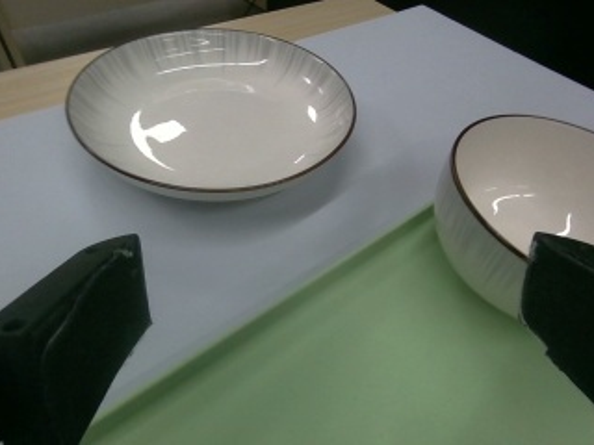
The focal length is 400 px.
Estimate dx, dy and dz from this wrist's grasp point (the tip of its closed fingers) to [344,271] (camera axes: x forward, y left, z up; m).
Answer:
(0.093, -0.016, -0.018)

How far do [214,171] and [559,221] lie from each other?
203mm

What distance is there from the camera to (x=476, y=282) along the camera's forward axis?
18.0 cm

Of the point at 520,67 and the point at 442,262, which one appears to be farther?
the point at 520,67

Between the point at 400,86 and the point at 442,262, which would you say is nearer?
the point at 442,262

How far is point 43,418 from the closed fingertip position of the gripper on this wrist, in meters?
0.075

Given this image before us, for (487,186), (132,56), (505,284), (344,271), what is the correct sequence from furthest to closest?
(132,56) > (487,186) > (344,271) > (505,284)

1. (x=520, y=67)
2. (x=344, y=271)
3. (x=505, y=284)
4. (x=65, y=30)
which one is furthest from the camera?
(x=65, y=30)

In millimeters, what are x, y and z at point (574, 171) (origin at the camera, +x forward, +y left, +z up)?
(221, -152, 28)

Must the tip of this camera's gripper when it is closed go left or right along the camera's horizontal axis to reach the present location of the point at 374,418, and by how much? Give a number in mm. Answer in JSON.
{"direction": "right", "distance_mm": 23}

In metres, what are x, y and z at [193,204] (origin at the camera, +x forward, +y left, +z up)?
(0.237, 0.061, 0.010)

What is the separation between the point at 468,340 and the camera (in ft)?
0.643

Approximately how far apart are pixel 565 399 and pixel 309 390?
11.8cm

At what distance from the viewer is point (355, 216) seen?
24.6cm

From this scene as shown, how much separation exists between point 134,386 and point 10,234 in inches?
4.39

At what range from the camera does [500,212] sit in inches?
9.15

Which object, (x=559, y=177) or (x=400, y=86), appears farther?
(x=400, y=86)

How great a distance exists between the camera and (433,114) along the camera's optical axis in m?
0.329

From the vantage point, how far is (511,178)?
231 mm

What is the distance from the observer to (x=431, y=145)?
0.300 meters

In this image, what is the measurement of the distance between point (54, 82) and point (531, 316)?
1.270ft

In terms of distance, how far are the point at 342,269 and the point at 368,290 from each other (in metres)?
0.017

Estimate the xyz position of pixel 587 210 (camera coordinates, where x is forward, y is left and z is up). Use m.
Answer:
(0.220, -0.159, 0.007)

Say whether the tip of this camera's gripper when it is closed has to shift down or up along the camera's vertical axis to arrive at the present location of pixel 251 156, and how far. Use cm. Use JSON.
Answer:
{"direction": "up", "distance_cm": 5.0}

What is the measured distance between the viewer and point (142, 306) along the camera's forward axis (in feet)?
0.283

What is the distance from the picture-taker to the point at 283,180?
0.700 ft

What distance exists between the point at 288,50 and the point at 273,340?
0.228m
